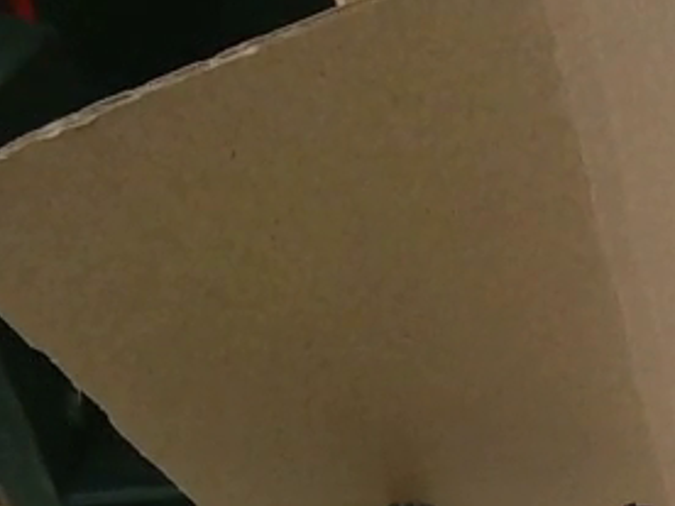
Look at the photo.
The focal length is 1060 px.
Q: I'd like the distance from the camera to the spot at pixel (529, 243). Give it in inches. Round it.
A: 5 in
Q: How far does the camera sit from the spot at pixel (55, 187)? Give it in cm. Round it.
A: 11 cm
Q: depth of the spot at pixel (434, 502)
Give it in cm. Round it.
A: 15 cm
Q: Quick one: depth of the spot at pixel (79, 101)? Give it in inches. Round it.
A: 6 in
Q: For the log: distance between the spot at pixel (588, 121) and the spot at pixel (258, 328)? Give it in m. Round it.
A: 0.04 m
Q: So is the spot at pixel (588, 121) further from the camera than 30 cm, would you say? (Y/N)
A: N
